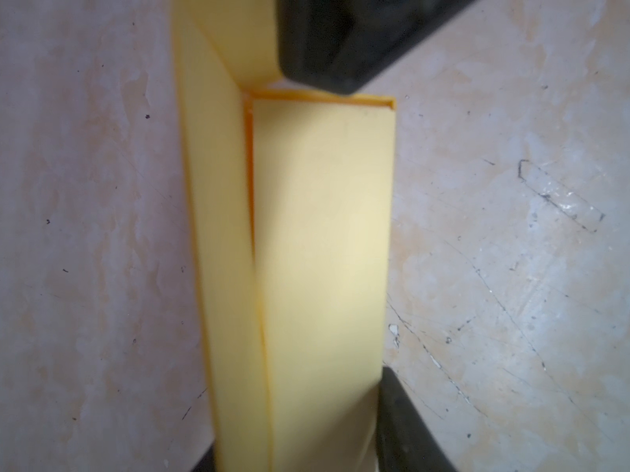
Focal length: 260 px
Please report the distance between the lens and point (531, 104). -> approximately 16.3 cm
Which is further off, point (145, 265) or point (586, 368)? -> point (145, 265)
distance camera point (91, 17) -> approximately 24.5 cm
